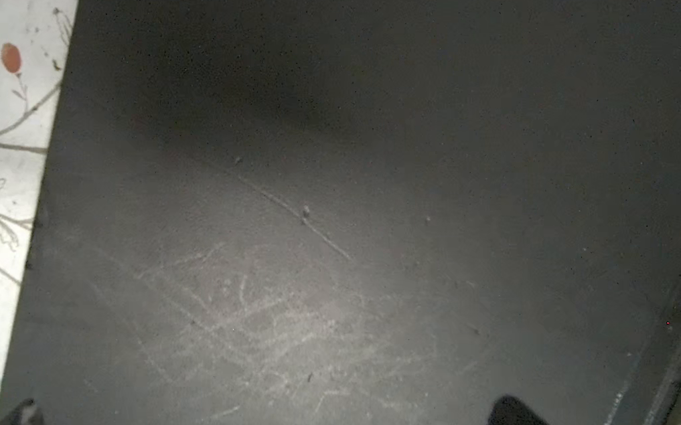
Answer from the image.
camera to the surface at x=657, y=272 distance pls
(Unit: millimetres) 200
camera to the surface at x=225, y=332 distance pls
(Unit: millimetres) 160
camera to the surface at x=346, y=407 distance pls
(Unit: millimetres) 183
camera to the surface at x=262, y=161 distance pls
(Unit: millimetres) 146
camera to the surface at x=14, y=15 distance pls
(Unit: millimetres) 115
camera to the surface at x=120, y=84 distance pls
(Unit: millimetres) 127
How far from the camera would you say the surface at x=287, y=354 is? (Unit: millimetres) 169
